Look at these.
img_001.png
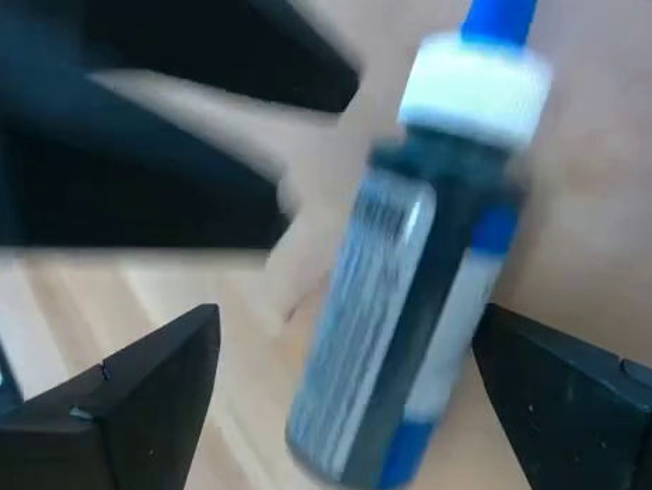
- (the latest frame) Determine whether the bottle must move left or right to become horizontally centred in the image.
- Left
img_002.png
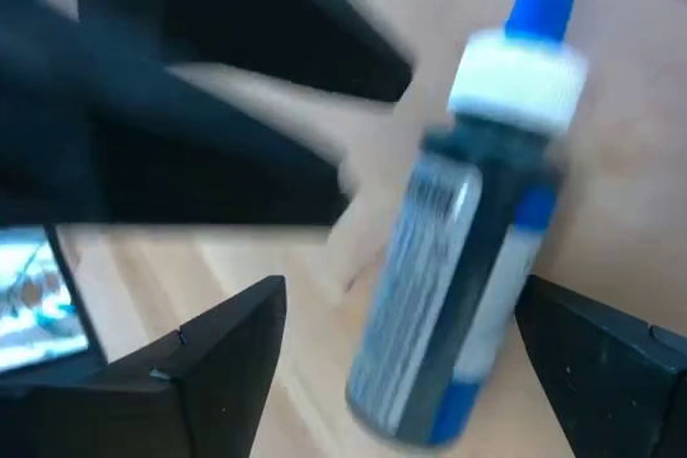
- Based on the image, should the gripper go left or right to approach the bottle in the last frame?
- Right
